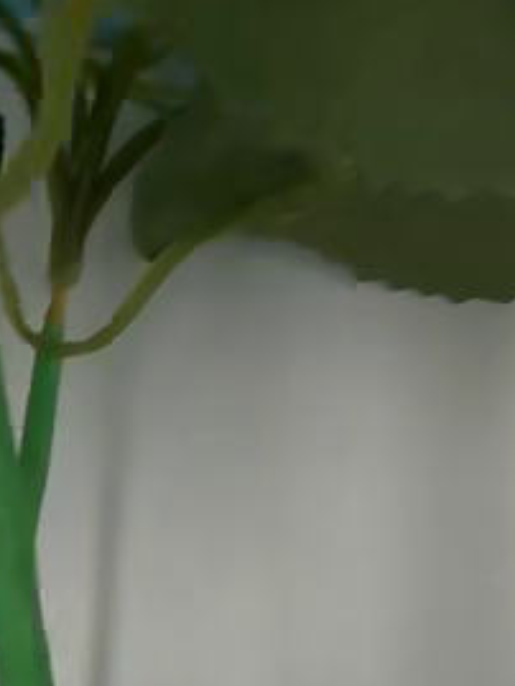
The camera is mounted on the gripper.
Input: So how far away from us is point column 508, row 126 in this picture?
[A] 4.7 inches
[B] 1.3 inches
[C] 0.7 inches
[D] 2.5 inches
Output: [A]
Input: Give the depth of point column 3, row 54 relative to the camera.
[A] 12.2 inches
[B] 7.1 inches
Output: [B]
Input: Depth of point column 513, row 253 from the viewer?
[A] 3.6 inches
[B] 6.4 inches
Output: [B]
